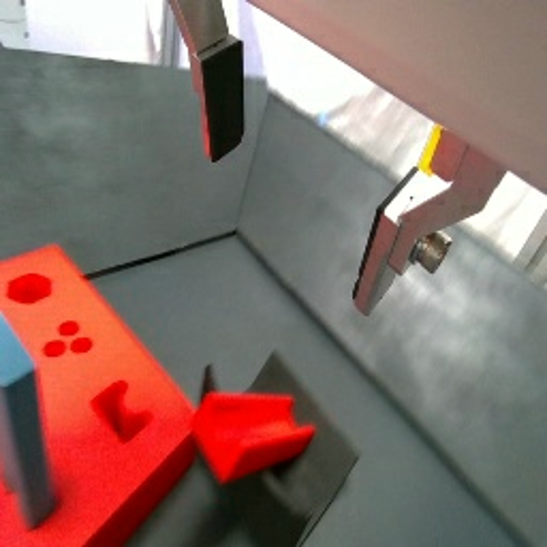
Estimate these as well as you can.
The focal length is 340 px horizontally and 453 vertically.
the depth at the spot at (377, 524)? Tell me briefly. Maybe 0.317 m.
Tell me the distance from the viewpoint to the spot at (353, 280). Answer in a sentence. It's roughly 0.478 m from the lens.
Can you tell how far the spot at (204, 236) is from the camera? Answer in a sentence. Its depth is about 0.523 m.
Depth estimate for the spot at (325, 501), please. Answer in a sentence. That's 0.308 m.
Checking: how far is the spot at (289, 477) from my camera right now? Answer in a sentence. The camera is 0.315 m from the spot at (289, 477).
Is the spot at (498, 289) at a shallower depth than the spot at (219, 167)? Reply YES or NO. YES
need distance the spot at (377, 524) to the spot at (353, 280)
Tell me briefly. 0.237 m or so.
